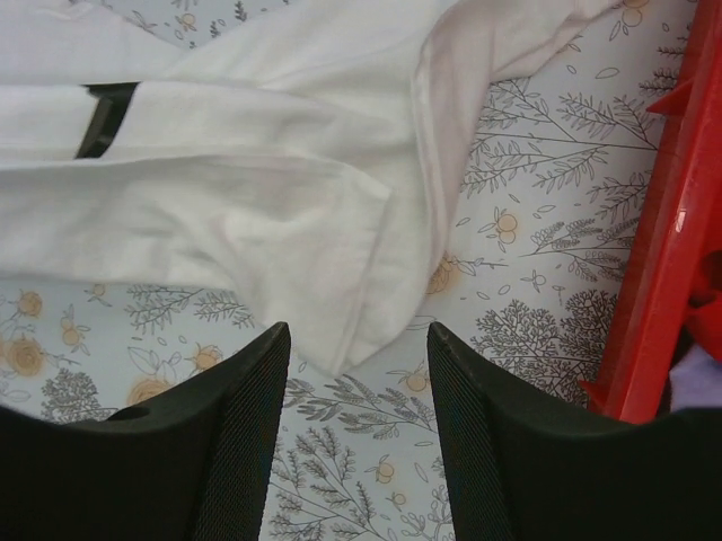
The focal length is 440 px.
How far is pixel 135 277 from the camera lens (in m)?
0.292

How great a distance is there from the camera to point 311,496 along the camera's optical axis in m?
0.285

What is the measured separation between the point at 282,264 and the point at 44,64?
0.210 meters

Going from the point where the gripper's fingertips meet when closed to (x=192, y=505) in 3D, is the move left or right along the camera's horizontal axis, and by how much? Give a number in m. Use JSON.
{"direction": "left", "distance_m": 0.024}

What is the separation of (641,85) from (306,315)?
0.732 ft

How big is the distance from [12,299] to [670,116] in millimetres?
426

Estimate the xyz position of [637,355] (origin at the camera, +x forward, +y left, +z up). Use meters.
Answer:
(0.169, -0.106, -0.031)

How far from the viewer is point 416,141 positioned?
0.246 meters

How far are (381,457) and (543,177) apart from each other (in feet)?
0.625

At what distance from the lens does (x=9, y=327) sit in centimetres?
31.6

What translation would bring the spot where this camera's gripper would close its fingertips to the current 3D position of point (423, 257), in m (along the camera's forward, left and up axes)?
(0.106, -0.037, 0.029)

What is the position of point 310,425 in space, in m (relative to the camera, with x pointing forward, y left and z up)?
(0.281, 0.032, -0.095)

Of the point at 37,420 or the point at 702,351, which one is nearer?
the point at 37,420

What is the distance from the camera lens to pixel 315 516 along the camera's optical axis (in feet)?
0.939

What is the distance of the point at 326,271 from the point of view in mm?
268

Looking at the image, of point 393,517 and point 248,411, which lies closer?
point 248,411

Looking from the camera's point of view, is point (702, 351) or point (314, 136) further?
point (314, 136)

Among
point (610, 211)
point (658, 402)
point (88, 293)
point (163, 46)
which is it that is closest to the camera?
point (658, 402)

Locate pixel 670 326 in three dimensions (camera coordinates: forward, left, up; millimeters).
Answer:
(166, -117, -19)

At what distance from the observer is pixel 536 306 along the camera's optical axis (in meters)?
0.249

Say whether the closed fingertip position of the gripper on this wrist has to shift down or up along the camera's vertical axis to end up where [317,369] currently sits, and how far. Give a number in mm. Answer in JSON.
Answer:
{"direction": "down", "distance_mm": 39}

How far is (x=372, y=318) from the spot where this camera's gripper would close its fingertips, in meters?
0.118

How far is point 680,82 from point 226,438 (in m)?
0.262

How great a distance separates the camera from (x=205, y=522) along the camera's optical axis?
0.239 ft

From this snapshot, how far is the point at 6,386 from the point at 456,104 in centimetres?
36.8

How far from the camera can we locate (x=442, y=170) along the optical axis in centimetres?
24.9

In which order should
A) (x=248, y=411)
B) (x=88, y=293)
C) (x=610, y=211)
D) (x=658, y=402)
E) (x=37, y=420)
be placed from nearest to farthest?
(x=37, y=420) < (x=248, y=411) < (x=658, y=402) < (x=610, y=211) < (x=88, y=293)
